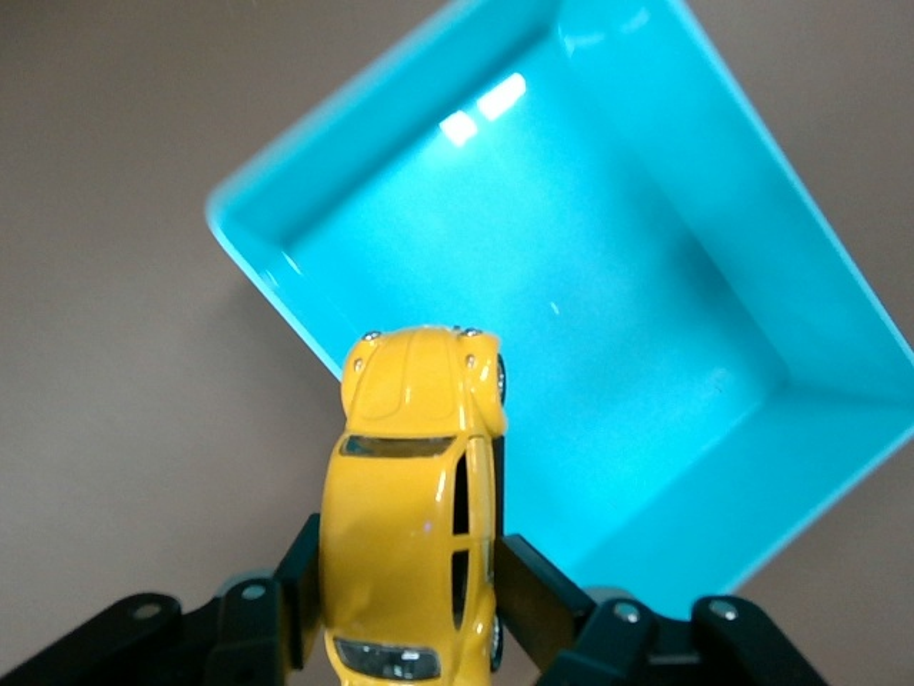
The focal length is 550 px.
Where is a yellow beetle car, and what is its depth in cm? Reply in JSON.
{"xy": [410, 508], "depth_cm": 12.5}
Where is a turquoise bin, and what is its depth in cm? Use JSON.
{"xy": [553, 175], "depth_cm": 36.9}
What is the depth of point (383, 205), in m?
0.36
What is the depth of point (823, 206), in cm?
39.3
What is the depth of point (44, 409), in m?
0.35
